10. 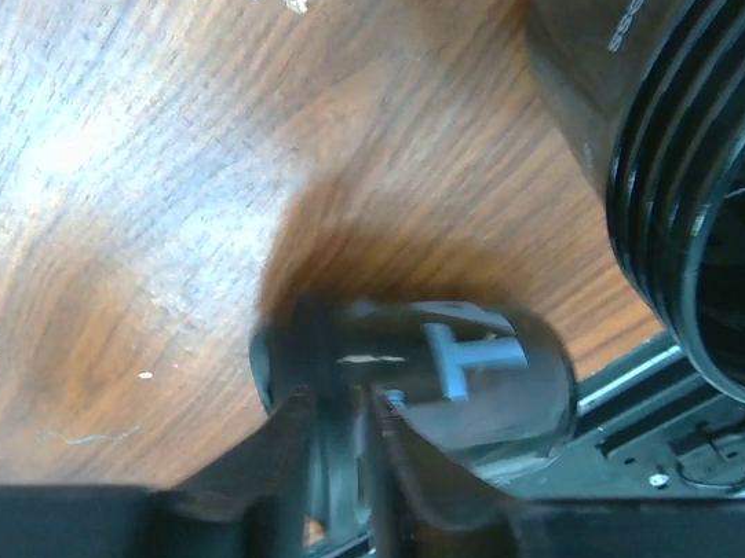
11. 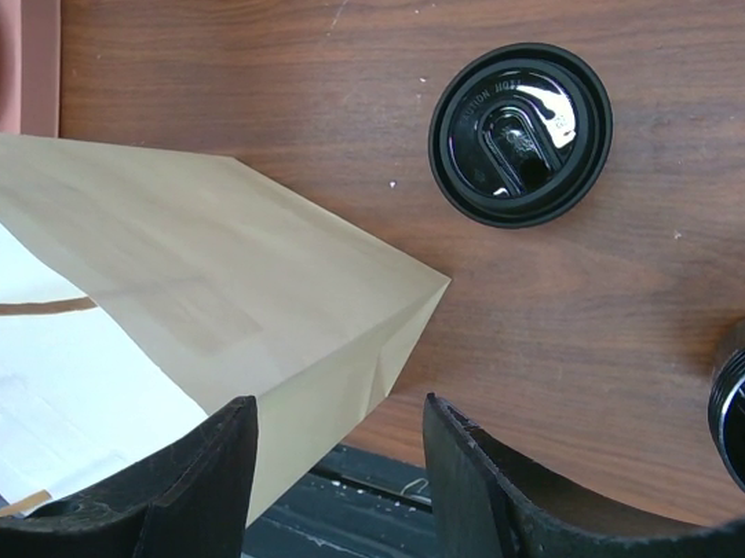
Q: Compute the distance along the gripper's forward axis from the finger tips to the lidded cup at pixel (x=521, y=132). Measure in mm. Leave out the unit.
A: 158
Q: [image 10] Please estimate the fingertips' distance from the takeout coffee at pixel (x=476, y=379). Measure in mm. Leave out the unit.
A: 51
